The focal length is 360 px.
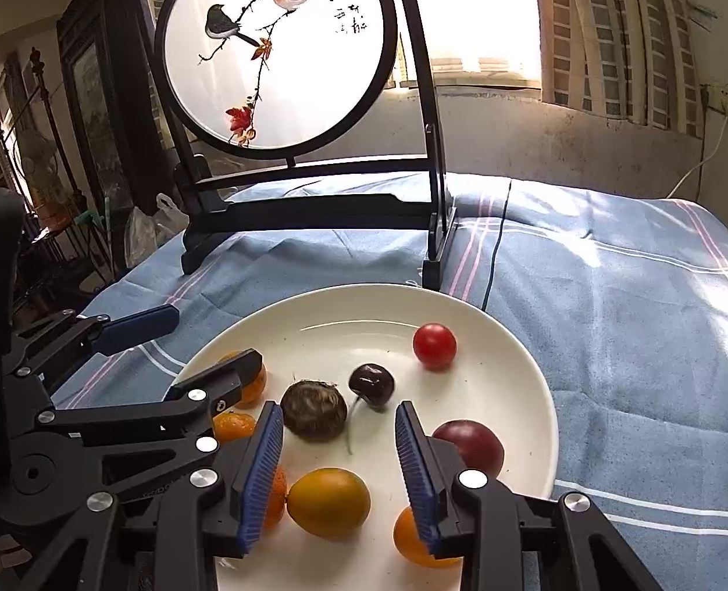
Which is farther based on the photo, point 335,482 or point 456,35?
point 456,35

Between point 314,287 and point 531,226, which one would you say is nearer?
point 314,287

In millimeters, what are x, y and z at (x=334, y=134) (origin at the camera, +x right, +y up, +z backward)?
(-30, 176, -362)

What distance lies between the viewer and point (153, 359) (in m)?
0.303

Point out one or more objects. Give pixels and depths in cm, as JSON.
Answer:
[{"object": "round bird-painted screen", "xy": [280, 42], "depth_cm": 30.7}, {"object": "dark brown round fruit", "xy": [313, 409], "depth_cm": 21.1}, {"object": "red tomato", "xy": [434, 345], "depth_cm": 23.8}, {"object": "white plate", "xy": [530, 367], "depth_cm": 19.9}]

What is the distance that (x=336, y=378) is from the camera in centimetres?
25.4

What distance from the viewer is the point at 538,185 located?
1.651 ft

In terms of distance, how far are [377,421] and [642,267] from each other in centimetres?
33.6

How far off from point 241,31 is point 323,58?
0.105 metres

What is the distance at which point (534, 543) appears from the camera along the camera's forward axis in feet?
0.202

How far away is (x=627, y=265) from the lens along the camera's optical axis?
316 mm

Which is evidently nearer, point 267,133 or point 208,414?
point 208,414

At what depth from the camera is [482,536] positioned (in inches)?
2.22

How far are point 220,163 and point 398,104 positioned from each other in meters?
0.677

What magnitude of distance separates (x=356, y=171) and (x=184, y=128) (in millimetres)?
263

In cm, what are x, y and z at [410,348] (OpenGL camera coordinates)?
(3.5, -3.9, -26.3)

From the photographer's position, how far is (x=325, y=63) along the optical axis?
1.035ft

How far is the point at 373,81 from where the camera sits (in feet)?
1.041
